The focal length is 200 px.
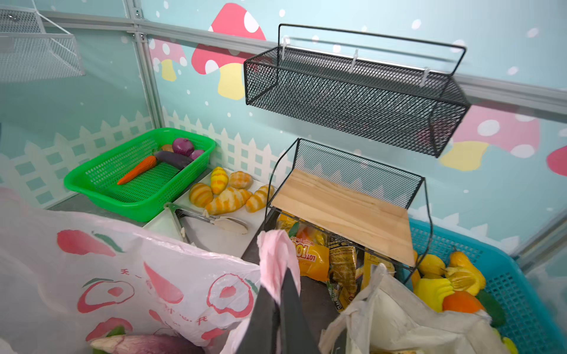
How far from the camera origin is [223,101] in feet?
2.19

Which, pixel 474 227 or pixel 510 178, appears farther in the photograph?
pixel 474 227

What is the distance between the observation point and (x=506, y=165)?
0.42 metres

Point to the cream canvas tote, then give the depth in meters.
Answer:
(399,321), 0.237 meters

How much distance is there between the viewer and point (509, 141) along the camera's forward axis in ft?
1.30

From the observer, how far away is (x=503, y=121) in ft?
1.28

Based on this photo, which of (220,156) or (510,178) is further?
(220,156)

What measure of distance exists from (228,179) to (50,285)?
0.52 metres

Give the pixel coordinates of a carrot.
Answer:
(138,170)

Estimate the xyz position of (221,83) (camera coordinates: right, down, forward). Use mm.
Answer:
(-187, -259, 642)

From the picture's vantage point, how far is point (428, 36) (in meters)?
0.39

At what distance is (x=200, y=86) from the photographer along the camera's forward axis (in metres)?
0.68

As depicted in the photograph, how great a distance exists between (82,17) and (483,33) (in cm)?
92.4

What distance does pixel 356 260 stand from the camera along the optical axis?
43.9cm

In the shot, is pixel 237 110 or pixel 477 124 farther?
pixel 237 110

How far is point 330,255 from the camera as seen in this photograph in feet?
1.51

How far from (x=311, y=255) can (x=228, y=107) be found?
0.50m

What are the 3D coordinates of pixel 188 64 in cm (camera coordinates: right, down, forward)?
(-30.1, -32.8, 66.2)

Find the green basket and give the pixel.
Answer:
(91, 183)

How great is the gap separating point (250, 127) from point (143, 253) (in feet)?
1.71

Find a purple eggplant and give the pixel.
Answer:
(147, 344)

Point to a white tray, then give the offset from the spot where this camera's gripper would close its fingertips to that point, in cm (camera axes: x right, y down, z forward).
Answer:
(211,236), offset (-18.0, 11.9, 44.0)
